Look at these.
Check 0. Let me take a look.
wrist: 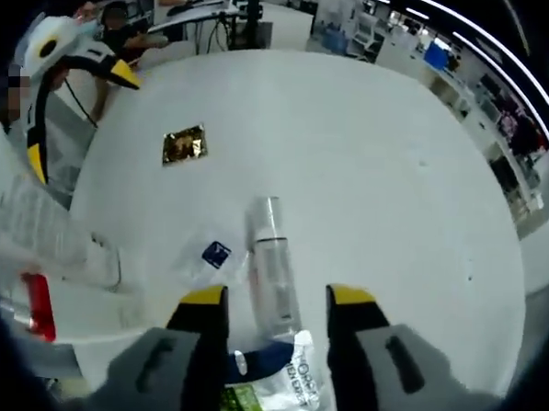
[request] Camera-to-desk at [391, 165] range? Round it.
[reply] About 26 centimeters.
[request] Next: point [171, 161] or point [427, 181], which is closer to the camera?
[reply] Point [171, 161].
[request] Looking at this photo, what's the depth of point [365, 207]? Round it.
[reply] About 22 centimeters.
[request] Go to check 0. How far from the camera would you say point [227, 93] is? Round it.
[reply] About 30 centimeters.
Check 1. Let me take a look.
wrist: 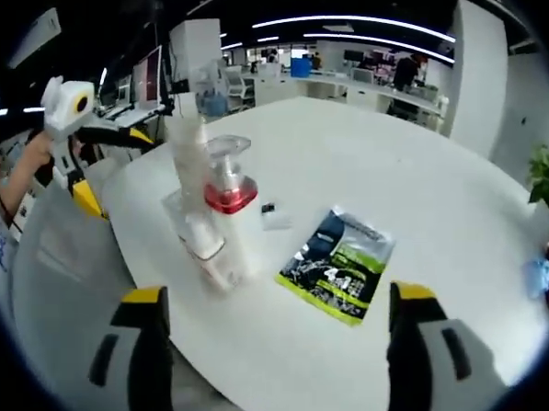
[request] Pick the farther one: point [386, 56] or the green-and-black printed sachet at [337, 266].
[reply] Point [386, 56].
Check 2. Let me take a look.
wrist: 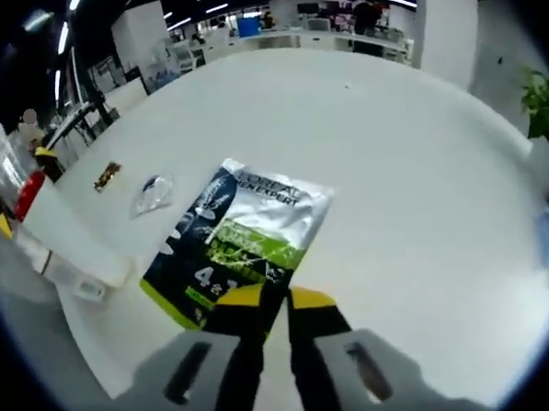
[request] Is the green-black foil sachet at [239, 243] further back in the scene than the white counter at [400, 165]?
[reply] No.
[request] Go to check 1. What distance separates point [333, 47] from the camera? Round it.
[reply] About 377 centimeters.
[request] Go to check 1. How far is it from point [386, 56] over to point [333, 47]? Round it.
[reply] About 159 centimeters.
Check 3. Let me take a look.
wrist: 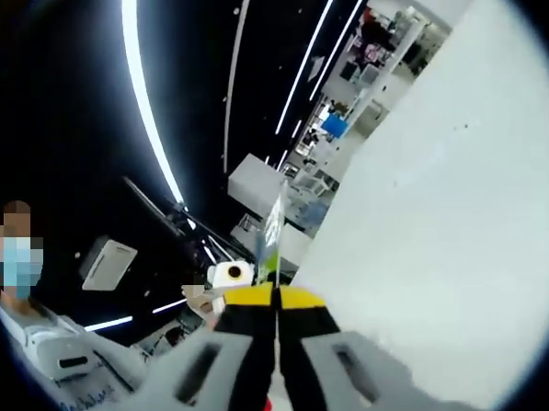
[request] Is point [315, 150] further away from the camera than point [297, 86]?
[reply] No.
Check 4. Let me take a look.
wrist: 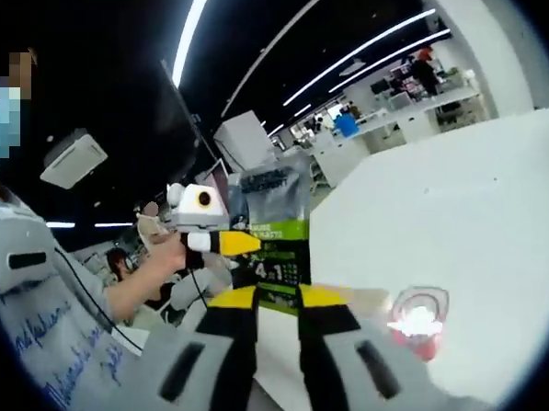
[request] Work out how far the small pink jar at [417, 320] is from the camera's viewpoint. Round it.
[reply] About 18 centimeters.
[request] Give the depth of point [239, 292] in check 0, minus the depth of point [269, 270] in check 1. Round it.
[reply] -8 centimeters.
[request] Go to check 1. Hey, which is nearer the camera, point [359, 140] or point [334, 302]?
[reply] Point [334, 302].
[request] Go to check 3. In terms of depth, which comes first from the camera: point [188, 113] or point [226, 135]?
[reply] Point [188, 113].
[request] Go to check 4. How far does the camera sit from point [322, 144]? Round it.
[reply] About 308 centimeters.
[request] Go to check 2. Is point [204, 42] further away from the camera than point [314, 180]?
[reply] Yes.
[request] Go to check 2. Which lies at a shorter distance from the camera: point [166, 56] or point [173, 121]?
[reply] Point [173, 121].
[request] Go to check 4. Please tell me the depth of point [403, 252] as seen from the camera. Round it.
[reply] About 31 centimeters.
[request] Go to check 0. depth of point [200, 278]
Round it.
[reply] About 16 centimeters.
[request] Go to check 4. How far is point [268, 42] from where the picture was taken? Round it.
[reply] About 227 centimeters.
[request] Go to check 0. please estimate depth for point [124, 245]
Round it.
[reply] About 16 centimeters.
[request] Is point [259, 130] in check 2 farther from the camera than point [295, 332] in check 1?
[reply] Yes.
